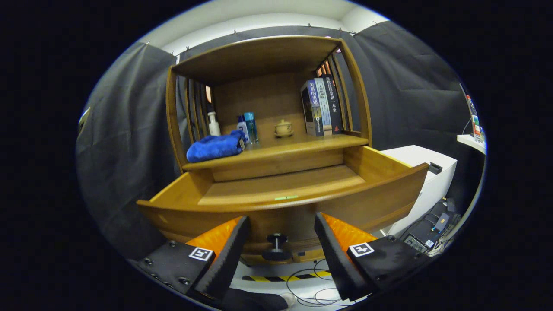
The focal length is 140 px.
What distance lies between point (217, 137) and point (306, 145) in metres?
0.319

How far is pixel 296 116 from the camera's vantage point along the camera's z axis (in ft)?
2.146

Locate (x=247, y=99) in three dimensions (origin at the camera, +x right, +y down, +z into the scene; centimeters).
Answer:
(-15.6, -34.4, 62.0)

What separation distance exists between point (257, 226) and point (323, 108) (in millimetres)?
473

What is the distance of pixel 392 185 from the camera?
5.54 inches

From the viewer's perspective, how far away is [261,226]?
0.148m

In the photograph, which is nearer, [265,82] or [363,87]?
[363,87]

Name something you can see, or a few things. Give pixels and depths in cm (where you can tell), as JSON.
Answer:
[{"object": "small teapot", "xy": [283, 128], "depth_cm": 57.6}, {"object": "tabletop", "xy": [302, 144]}]

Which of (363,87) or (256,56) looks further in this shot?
(256,56)

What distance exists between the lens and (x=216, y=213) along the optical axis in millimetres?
142

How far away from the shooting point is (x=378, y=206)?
15.1 centimetres

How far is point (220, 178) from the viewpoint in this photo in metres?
0.510

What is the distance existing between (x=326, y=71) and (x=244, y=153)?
490 millimetres

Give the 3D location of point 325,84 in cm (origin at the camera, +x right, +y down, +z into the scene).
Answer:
(16.8, -31.9, 42.4)

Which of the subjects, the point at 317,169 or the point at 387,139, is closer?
the point at 317,169

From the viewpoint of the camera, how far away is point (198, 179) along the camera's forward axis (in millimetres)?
404

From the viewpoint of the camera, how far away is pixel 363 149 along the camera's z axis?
32.7 centimetres

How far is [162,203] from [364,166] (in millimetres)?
514
